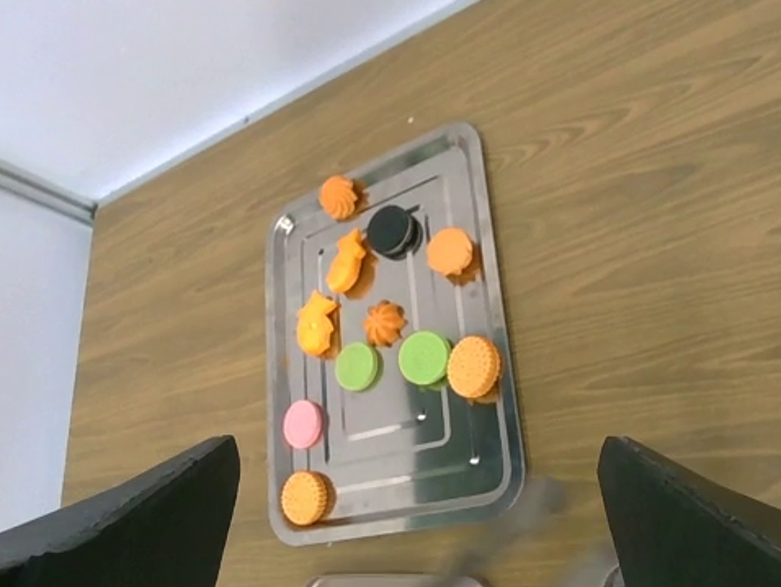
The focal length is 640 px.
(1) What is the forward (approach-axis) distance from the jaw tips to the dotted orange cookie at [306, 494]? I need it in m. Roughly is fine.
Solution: Approx. 0.20 m
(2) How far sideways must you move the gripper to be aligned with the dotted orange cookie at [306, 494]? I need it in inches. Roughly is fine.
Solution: Left 4 in
